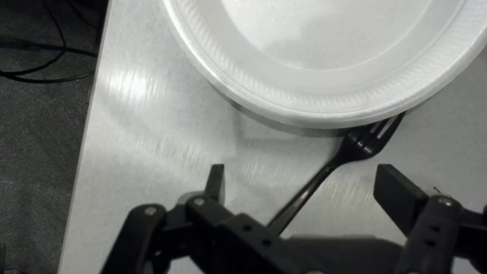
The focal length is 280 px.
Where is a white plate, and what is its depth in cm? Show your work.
Location: (325, 63)
Edge pixels: (194, 63), (468, 63)
Apparent size = 468 - 194 = 274 px
Physical size ≈ 17.5 cm
Distance = focal length * physical size / apparent size = 280 * 17.5 / 274 = 17.9 cm
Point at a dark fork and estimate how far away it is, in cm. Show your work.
Location: (364, 142)
Edge pixels: (278, 212), (393, 117)
Apparent size = sqrt((393 - 278)^2 + (212 - 117)^2) = 149 px
Physical size ≈ 11.4 cm
Distance = focal length * physical size / apparent size = 280 * 11.4 / 149 = 21.4 cm
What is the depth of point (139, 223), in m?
0.101
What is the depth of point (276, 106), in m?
0.183
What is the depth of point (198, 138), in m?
0.210
